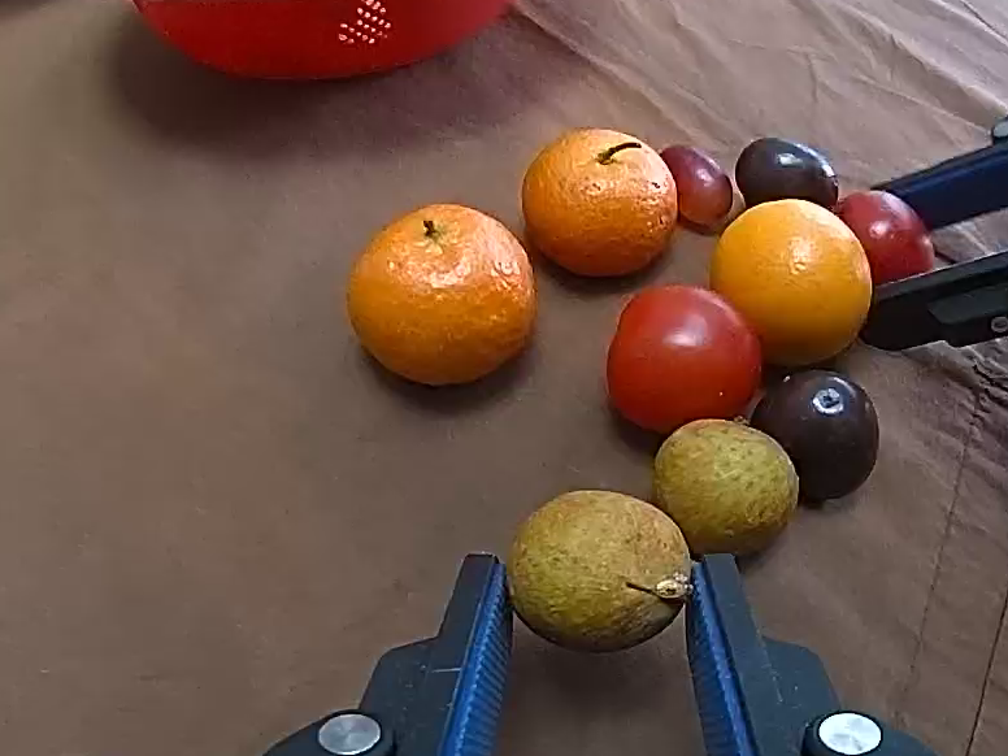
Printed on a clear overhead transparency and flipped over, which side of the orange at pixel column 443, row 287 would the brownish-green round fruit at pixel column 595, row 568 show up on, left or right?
Left.
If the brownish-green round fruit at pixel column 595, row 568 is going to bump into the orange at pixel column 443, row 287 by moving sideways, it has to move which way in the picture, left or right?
Left.
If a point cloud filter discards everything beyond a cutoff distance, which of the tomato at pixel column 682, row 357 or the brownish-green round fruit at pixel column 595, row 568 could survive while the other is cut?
The brownish-green round fruit.
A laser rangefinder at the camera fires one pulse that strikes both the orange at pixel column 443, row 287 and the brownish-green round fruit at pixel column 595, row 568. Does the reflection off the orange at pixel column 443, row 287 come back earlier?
No.
